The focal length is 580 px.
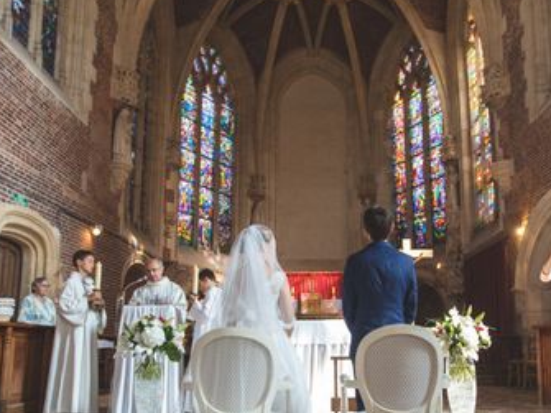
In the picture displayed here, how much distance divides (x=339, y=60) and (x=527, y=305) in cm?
1213

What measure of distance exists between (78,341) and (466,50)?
40.1 feet

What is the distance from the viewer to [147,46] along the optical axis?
15035 mm

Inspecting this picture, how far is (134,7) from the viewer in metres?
12.5

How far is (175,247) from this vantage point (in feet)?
49.2

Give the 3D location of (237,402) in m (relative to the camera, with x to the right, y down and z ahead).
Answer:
(-0.20, 1.02, 2.97)

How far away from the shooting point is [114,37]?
11859 mm

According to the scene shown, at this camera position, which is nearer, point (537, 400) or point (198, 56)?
point (537, 400)

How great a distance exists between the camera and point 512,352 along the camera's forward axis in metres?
10.6

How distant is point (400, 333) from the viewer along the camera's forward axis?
9.84 feet

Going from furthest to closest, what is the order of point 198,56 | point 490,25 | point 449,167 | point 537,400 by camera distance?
1. point 198,56
2. point 449,167
3. point 490,25
4. point 537,400

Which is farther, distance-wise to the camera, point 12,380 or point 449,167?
point 449,167

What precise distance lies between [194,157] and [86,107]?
673 cm

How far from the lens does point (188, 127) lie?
16923 mm

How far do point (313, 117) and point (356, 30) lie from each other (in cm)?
299

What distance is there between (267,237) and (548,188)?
23.4 ft

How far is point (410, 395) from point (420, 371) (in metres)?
0.14

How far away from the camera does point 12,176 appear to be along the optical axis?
7905 millimetres

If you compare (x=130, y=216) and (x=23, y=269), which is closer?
(x=23, y=269)

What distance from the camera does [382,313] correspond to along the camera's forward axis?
3.46 meters

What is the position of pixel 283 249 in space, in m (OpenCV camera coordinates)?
(0.28, 1.37, 18.24)

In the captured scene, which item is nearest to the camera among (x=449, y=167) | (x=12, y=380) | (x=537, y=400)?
(x=12, y=380)

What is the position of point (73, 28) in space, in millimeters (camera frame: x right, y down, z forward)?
(-3253, -2839, 10118)
